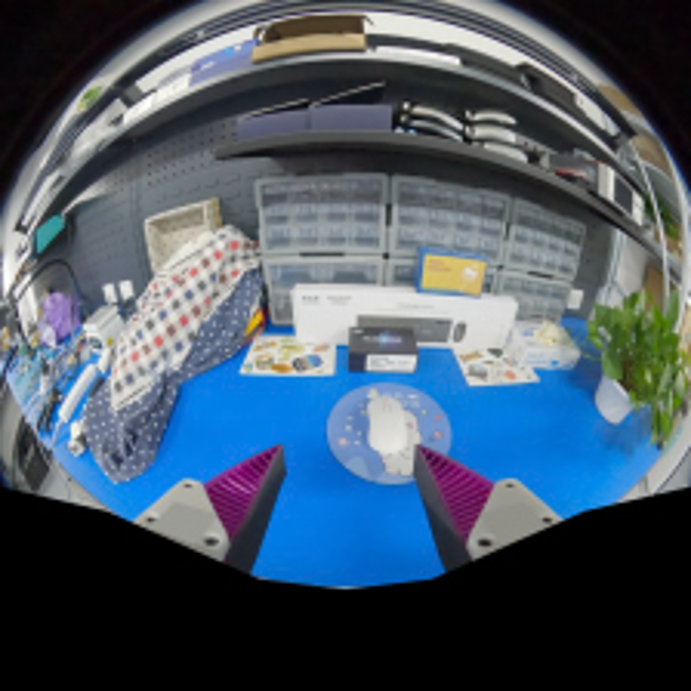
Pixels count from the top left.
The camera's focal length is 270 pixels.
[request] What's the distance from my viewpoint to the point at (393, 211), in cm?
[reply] about 51.3cm
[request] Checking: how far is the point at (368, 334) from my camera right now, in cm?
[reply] about 58.2cm
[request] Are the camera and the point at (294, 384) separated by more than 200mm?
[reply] yes
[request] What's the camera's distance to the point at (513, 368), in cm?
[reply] about 56.1cm
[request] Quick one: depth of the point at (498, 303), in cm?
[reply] about 54.9cm
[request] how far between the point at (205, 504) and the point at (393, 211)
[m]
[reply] about 0.572m
